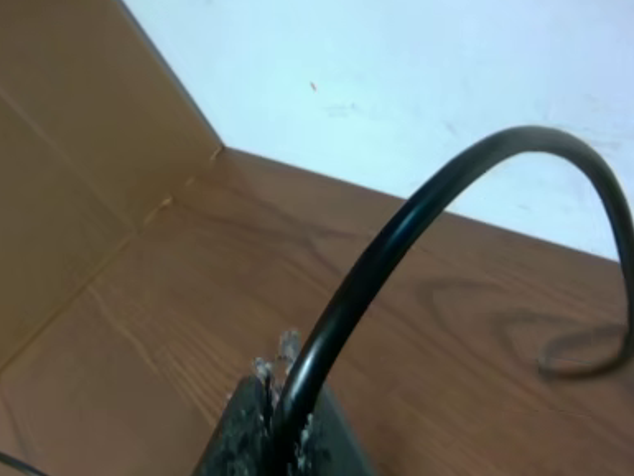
Is point column 74, row 135 located more distant from the camera compared to point column 193, row 124? True or false? Answer: False
From where this photo was taken, how far away is point column 267, row 126? (Unit: centimeters) Answer: Approx. 77.9 cm
how far is point column 74, row 135 from point column 20, row 224 in real life
(Unit: centimeters) Answer: Approx. 16.0 cm
In terms of distance to the camera, which is greater: point column 20, row 224 or point column 596, row 274? Answer: Point column 20, row 224
Distance from camera: which is greater, point column 414, row 158 or point column 223, row 208? Answer: Point column 223, row 208
How far is point column 414, row 158 located from point column 596, row 274? (Unit: centimeters) Answer: Approx. 20.8 cm
Measure the straight-line distance from point column 193, row 124 to point column 267, row 126. (Unit: centimeters) Answer: Approx. 20.0 cm
